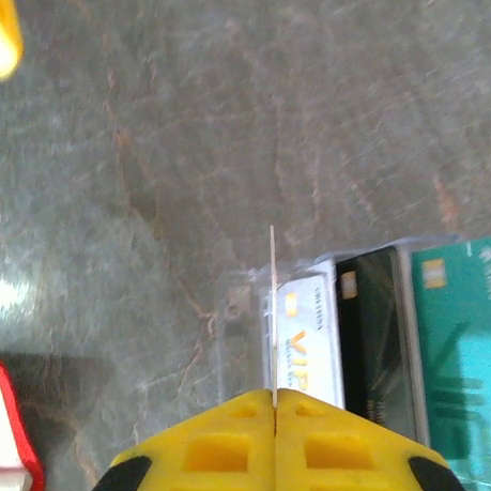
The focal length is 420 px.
Prompt: fingertips to the teal-green card under 1.9 in?
Response: No

